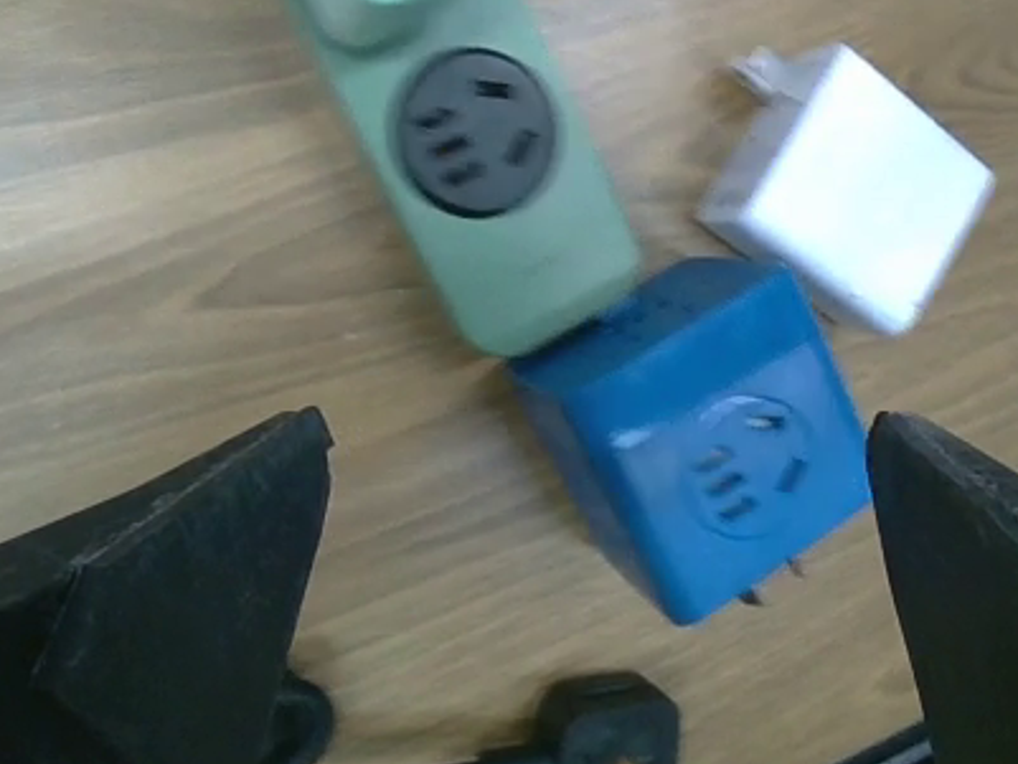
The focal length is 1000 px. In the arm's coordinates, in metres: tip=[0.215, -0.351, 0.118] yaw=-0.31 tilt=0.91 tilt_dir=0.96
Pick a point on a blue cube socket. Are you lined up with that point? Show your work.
Blue cube socket: pixel (694, 417)
Where the gripper would land if lowered vertically: (463, 374)
Error right in the image ≈ 0.035 m
Error up in the image ≈ -0.005 m
Image right, in the arm's axes = (cos(yaw), sin(yaw)) = (cos(-0.31), sin(-0.31)) = (0.952, -0.305)
Image up, in the arm's axes = (-sin(yaw), cos(yaw)) = (0.305, 0.952)
Move = error right × image right + error up × image up = 0.035 × (0.952, -0.305) + (-0.005) × (0.305, 0.952) = (0.032, -0.015) m
New position = tip + move = (0.215, -0.351) + (0.032, -0.015) = (0.247, -0.366) m
Distance to move = √(0.032² + (-0.015)²) = 0.035 m
Lined up (within 0.02 m)? 0.035 ≥ 0.02, so no
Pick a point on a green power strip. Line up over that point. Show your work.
Green power strip: pixel (524, 272)
Where the gripper would land if lowered vertically: (463, 374)
Error right in the image ≈ 0.008 m
Error up in the image ≈ 0.025 m
Image right, in the arm's axes = (cos(yaw), sin(yaw)) = (cos(-0.31), sin(-0.31)) = (0.952, -0.305)
Image up, in the arm's axes = (-sin(yaw), cos(yaw)) = (0.305, 0.952)
Move = error right × image right + error up × image up = 0.008 × (0.952, -0.305) + 0.025 × (0.305, 0.952) = (0.015, 0.021) m
New position = tip + move = (0.215, -0.351) + (0.015, 0.021) = (0.230, -0.330) m
Distance to move = √(0.015² + 0.021²) = 0.026 m
Lined up before the move (within 0.02 m)? 0.026 ≥ 0.02, so no
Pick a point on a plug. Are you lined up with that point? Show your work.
Plug: pixel (846, 189)
Where the gripper would land if lowered vertically: (463, 374)
Error right in the image ≈ 0.090 m
Error up in the image ≈ 0.044 m
Image right, in the arm's axes = (cos(yaw), sin(yaw)) = (cos(-0.31), sin(-0.31)) = (0.952, -0.305)
Image up, in the arm's axes = (-sin(yaw), cos(yaw)) = (0.305, 0.952)
Move = error right × image right + error up × image up = 0.090 × (0.952, -0.305) + 0.044 × (0.305, 0.952) = (0.099, 0.014) m
New position = tip + move = (0.215, -0.351) + (0.099, 0.014) = (0.314, -0.337) m
Distance to move = √(0.099² + 0.014²) = 0.100 m
Lined up (within 0.02 m)? 0.100 ≥ 0.02, so no
